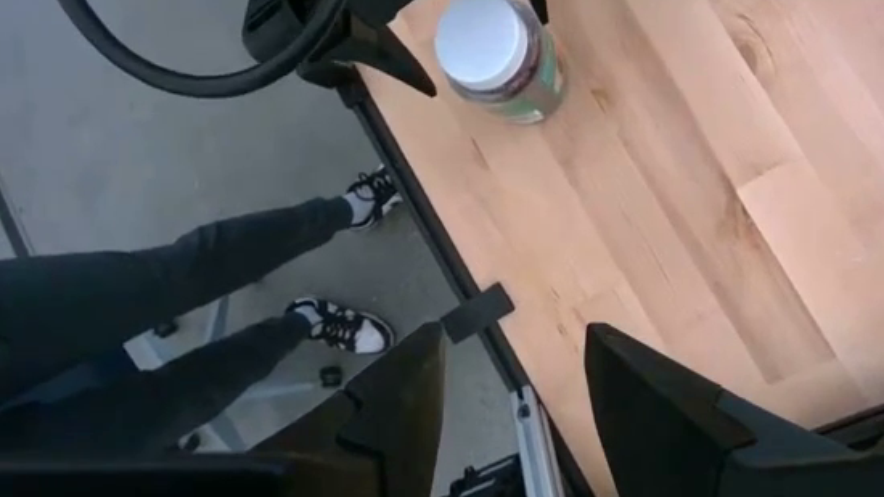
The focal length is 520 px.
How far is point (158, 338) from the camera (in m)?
1.599
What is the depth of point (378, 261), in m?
1.392
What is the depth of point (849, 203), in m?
0.326
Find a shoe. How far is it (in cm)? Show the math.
Pixel: (349, 328)
Edges: (334, 346), (346, 307)
Size in pixels = sqrt((346 - 334)**2 + (346 - 307)**2) = 41 px
Actual size ~ 10.5 cm
Depth = focal length * actual size / size in pixels = 520 * 10.5 / 41 = 133.2 cm
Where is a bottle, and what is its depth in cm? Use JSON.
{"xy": [499, 61], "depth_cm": 27.9}
